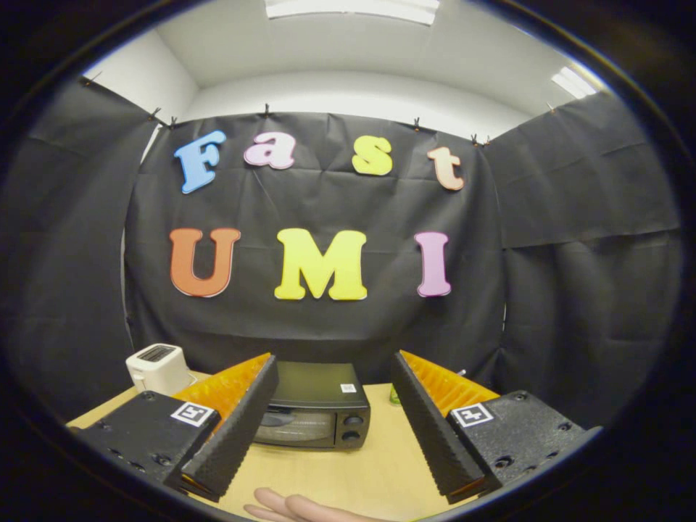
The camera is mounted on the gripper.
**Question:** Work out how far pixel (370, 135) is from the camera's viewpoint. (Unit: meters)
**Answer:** The camera is 1.080 meters from pixel (370, 135).

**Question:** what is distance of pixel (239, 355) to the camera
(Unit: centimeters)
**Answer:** Pixel (239, 355) sits about 76.5 centimeters away.

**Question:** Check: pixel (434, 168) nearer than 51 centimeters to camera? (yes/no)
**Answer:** no

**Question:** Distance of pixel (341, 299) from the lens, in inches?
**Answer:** 34.6 inches from the camera.

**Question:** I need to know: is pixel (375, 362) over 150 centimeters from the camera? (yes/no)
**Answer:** no

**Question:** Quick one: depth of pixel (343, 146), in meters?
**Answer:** 1.031 meters from the camera.

